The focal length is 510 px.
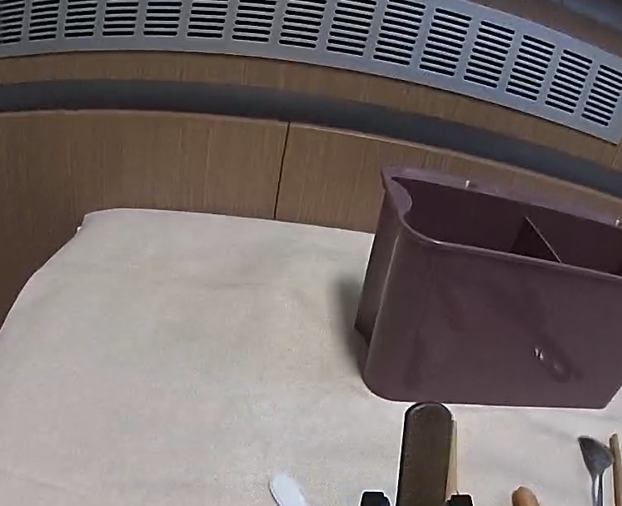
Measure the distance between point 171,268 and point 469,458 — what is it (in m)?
0.242

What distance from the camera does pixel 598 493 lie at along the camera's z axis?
22.5 cm

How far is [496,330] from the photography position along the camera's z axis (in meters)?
0.251

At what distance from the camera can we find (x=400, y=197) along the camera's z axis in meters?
0.261

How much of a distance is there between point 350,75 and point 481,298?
0.235 m

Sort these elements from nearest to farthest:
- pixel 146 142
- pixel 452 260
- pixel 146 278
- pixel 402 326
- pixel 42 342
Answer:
pixel 452 260 < pixel 402 326 < pixel 42 342 < pixel 146 278 < pixel 146 142

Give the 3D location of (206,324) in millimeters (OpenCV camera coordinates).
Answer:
(-66, 42, 315)

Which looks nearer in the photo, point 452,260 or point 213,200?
point 452,260

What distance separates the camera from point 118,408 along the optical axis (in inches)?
9.77

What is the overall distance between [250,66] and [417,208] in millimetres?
197

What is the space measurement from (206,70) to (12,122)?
19.3 centimetres

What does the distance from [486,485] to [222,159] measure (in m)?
0.330

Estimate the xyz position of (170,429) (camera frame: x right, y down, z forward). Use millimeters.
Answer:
(-73, 84, 240)

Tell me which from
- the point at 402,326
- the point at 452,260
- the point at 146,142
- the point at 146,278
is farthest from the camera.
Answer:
the point at 146,142

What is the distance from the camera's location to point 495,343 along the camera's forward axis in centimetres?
25.6

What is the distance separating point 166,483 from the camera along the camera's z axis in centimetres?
21.2

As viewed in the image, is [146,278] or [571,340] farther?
[146,278]

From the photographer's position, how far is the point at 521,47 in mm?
375

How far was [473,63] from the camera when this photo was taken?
0.386m

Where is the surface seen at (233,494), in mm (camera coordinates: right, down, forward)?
(-38, 106, 212)

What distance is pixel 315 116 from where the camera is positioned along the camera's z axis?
0.423 metres

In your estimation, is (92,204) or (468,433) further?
(92,204)

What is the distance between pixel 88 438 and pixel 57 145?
0.299 m
